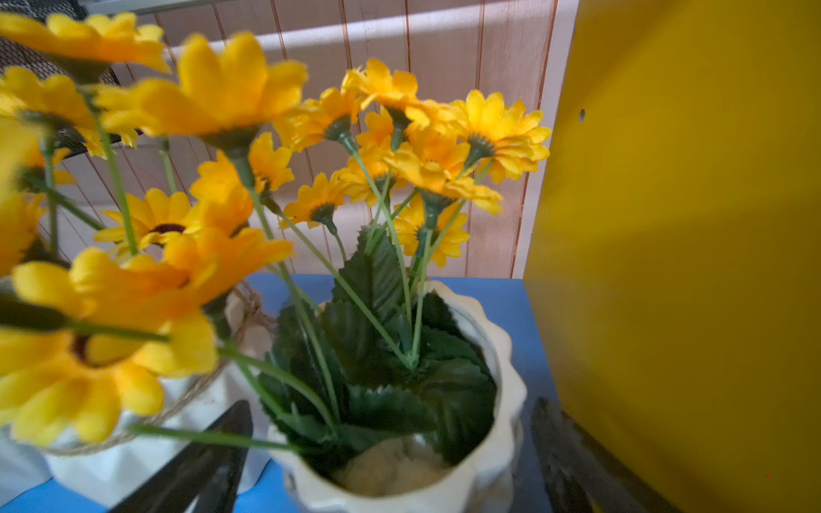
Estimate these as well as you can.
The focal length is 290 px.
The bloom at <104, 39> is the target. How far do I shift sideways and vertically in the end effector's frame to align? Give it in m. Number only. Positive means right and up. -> [-0.074, 0.101]
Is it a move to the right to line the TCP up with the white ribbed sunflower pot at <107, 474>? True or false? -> false
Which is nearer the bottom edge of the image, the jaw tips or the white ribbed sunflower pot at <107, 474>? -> the white ribbed sunflower pot at <107, 474>
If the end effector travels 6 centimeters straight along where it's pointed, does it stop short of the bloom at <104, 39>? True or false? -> false
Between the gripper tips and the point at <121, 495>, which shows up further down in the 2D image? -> the point at <121, 495>
